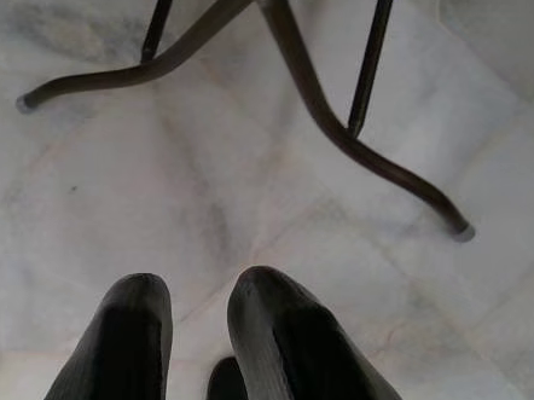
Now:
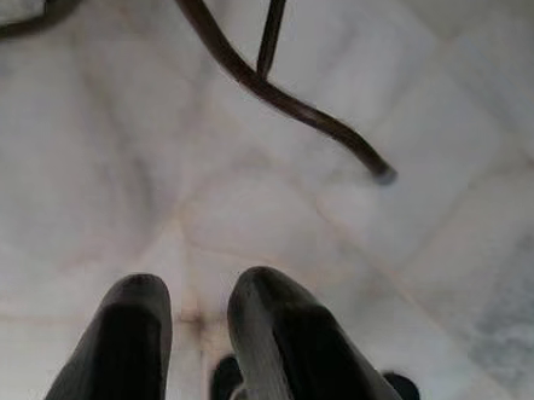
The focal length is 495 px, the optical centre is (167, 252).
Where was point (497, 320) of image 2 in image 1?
out of view
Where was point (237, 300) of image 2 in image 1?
on the gripper
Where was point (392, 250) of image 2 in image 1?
[468, 308]
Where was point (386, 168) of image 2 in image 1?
[465, 226]
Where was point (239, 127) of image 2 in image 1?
[316, 178]
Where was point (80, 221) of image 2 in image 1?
[155, 263]
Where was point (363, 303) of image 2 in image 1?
[437, 361]
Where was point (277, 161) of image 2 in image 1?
[353, 213]
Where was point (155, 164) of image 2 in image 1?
[231, 211]
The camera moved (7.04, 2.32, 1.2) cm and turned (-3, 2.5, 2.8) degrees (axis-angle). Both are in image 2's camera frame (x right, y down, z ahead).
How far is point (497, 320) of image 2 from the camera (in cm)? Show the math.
Same point in image 1: out of view, so can't triangulate
Estimated depth ~ 62.9 cm
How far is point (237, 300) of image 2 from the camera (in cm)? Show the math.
Same point in image 1: it moves with the camera, so can't triangulate
Estimated depth ~ 9.6 cm
